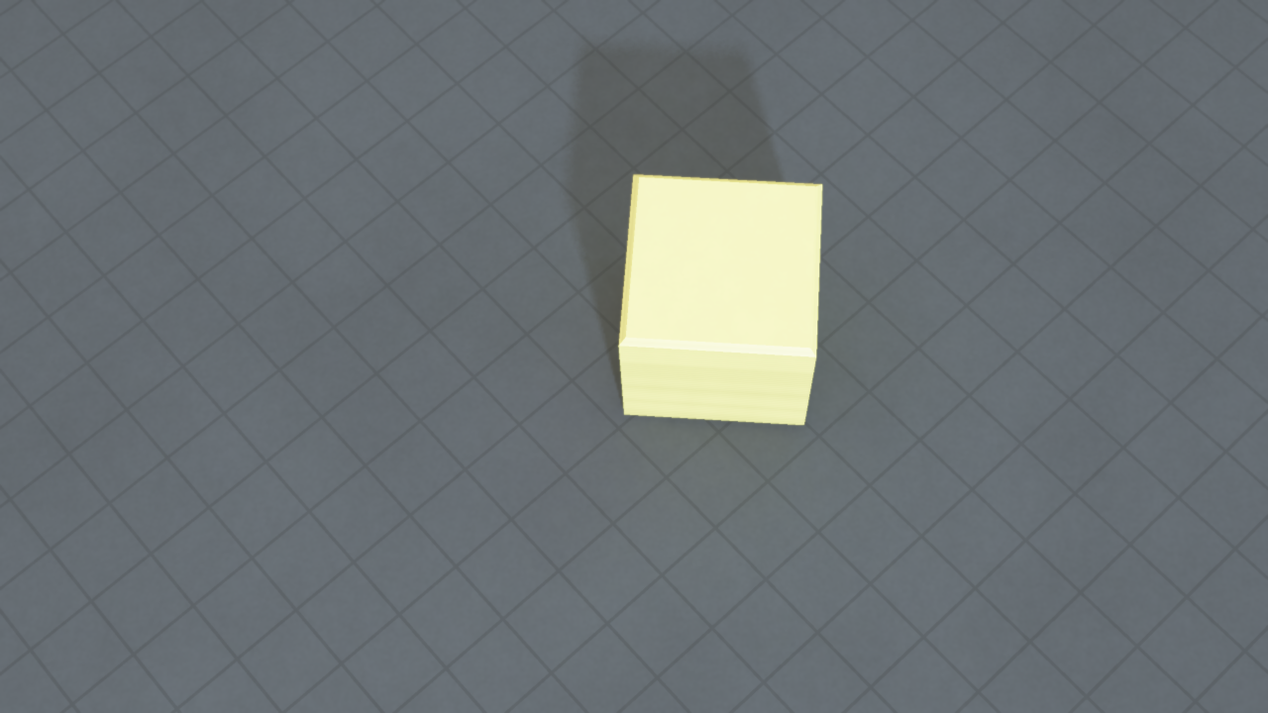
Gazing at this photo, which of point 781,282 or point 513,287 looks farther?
point 513,287

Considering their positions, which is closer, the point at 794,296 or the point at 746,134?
the point at 794,296

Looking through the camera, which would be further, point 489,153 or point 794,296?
point 489,153

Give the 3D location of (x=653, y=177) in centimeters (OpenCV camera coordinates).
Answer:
(0.3, -2.6, 24.5)

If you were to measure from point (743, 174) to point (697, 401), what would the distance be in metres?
0.044

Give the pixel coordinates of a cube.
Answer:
(720, 299)

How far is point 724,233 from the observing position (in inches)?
9.49

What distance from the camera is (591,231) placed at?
27.2 centimetres

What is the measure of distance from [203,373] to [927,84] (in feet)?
0.413

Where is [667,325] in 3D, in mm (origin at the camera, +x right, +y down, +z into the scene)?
(5, -4, 235)

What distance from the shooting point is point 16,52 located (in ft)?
0.948

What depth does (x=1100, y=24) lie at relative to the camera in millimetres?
286

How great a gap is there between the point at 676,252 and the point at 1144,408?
7.7 cm

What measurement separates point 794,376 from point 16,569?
11.8 cm

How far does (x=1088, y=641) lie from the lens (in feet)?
0.799

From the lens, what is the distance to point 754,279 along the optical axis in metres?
0.238

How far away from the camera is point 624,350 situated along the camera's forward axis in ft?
0.776

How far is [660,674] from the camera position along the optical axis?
0.243 m
